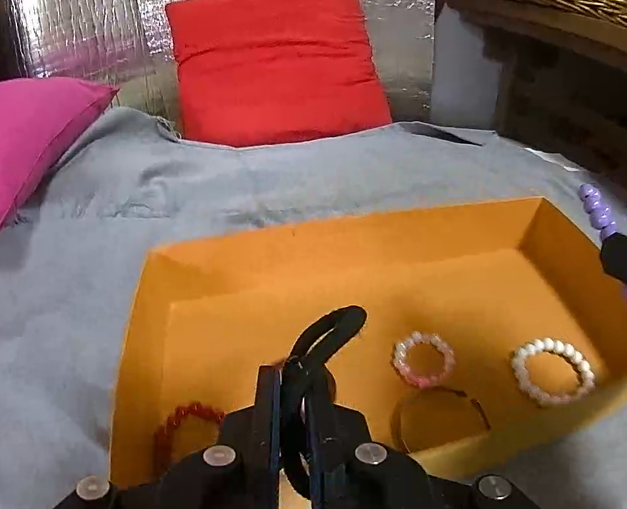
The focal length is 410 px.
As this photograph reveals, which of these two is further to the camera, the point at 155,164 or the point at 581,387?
the point at 155,164

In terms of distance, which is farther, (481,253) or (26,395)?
(481,253)

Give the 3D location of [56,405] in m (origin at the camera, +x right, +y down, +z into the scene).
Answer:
(-0.199, 0.116, 0.252)

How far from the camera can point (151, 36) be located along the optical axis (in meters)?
0.750

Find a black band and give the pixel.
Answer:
(332, 332)

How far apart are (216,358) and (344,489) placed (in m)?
0.236

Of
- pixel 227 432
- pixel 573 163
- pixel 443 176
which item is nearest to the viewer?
pixel 227 432

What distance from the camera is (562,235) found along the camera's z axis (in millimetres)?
321

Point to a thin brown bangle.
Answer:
(440,410)

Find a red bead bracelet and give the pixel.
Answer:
(188, 417)

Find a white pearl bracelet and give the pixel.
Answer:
(552, 371)

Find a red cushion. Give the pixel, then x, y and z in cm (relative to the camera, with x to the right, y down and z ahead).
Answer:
(280,60), at (-5.9, -37.4, 70.7)

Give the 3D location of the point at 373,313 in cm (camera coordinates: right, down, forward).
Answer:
(4.9, 4.7, 31.7)

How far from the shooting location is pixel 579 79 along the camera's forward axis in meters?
0.801

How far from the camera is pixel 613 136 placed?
713 mm

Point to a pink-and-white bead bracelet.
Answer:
(424,359)

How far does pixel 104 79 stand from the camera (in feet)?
2.551

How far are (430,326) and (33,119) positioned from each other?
51.6cm

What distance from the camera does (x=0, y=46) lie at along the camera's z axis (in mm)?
632

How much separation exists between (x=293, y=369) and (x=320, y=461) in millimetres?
39

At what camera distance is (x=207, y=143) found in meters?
0.616

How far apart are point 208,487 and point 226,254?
26.1 centimetres

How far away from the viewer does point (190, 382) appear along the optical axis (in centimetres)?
27.3
